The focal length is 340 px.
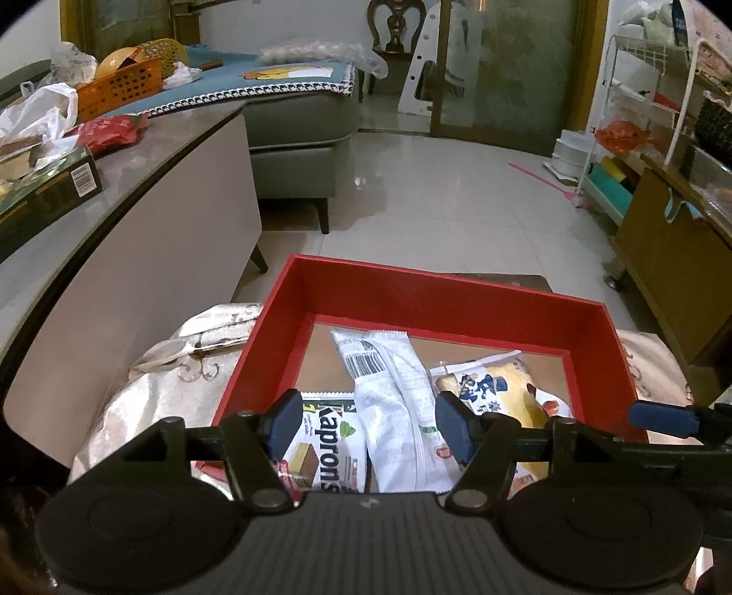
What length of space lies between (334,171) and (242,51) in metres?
2.631

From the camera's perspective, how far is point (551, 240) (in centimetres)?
93.9

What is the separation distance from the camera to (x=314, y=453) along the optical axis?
214 mm

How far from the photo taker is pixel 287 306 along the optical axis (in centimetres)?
26.9

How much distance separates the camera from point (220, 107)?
477 millimetres

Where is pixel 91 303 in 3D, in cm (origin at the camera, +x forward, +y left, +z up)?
(22.8, 24.6, 1.3)

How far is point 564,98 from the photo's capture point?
127.4cm

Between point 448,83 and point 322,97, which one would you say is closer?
point 322,97

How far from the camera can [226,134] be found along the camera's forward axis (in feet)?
1.504

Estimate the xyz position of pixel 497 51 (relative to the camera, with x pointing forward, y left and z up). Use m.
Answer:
(1.210, -0.635, 1.321)

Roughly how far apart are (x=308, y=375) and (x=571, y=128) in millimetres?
1812

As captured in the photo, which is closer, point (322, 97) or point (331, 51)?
point (322, 97)

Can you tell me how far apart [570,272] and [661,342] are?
573mm

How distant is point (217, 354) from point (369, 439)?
0.522ft

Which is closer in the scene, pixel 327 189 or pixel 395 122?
pixel 327 189

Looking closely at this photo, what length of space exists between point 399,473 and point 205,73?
140.8cm

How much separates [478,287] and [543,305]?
6.4 cm

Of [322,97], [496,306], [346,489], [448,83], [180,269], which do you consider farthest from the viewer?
[448,83]

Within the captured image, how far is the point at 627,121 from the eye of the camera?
745mm

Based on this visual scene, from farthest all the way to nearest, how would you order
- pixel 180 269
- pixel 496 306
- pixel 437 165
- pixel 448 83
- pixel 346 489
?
pixel 448 83 → pixel 437 165 → pixel 180 269 → pixel 496 306 → pixel 346 489

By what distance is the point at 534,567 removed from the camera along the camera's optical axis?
0.126 ft

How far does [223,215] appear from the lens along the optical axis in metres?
0.507

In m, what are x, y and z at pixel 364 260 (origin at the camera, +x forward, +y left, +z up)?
(0.830, 0.010, 0.142)
